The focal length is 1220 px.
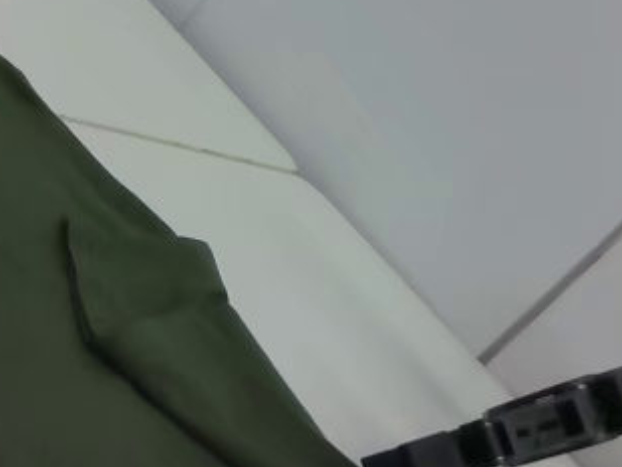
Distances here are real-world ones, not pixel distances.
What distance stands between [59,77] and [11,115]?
11.3cm

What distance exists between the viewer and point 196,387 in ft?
1.619

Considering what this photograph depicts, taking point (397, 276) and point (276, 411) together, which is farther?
point (397, 276)

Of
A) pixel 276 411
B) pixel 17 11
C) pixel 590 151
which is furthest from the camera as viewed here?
pixel 590 151

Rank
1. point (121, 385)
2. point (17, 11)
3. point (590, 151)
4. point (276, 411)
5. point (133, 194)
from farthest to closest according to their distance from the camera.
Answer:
1. point (590, 151)
2. point (17, 11)
3. point (133, 194)
4. point (276, 411)
5. point (121, 385)

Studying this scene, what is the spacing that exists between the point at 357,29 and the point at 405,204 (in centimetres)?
13.9

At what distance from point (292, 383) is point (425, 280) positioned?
33.0cm

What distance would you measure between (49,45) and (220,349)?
0.887 ft

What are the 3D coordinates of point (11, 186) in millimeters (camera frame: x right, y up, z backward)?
(-129, 20, -517)

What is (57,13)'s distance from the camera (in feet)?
2.564

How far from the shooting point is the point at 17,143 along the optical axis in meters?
0.556

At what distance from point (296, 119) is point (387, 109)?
7.4 cm

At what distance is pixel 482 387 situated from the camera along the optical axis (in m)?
0.839

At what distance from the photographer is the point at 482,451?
1.677 feet

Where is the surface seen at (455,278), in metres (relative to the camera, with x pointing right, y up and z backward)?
(0.103, -0.032, -0.900)

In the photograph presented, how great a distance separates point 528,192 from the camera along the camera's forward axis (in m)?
0.880

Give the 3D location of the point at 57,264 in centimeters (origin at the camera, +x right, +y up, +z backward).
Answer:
(-10.3, -1.3, -49.2)

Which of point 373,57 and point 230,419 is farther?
point 373,57

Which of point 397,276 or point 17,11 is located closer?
point 17,11

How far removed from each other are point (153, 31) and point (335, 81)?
5.75 inches

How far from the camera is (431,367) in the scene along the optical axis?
0.793 m

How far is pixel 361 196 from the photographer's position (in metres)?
0.931

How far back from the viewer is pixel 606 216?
33.76 inches
